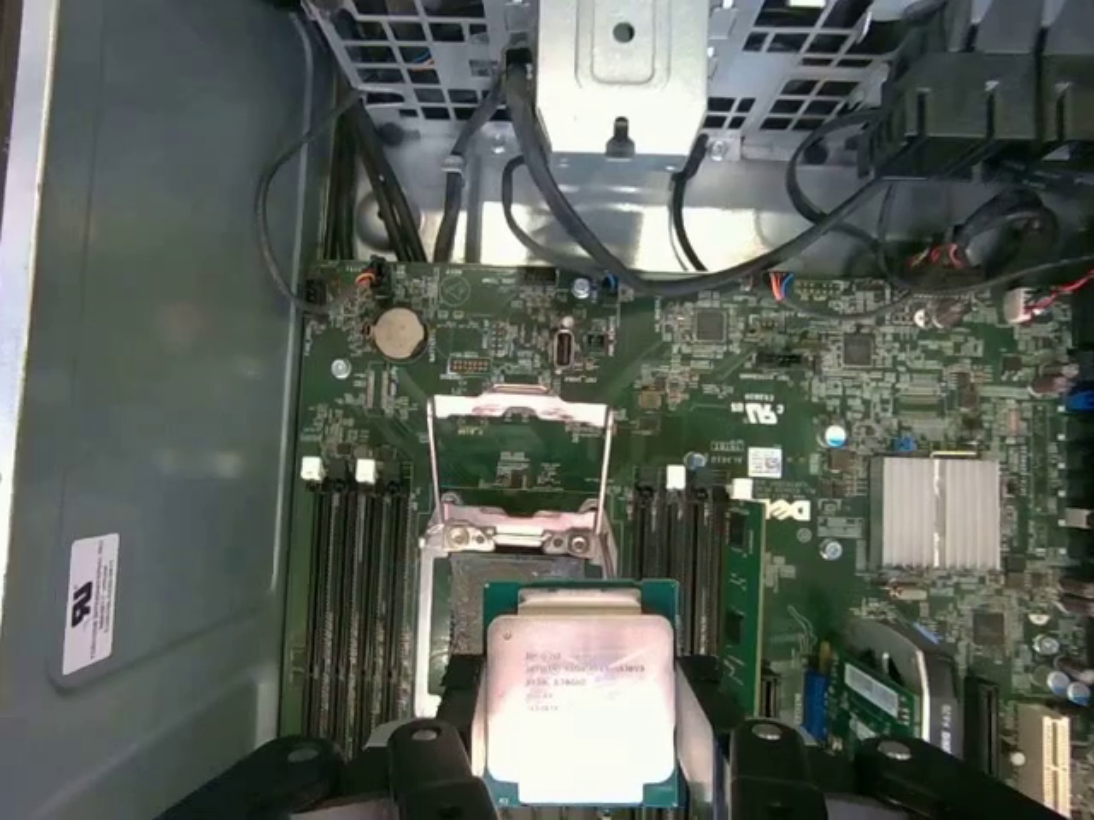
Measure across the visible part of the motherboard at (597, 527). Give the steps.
Real size ≈ 30.2 cm
Edges: (291, 509), (1067, 557)
Size in the image = √((1067 − 291)² + (557 − 509)²) = 777 px
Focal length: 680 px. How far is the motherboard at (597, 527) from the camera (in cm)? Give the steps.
Depth = focal length × real size / size in the image = 680 × 30.2 / 777 = 26.4 cm
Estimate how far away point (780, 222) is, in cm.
28.2
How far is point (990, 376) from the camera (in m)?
0.26
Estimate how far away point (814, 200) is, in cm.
28.4
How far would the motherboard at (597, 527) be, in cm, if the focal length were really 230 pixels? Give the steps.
Depth = focal length × real size / size in the image = 230 × 30.2 / 777 = 8.9 cm
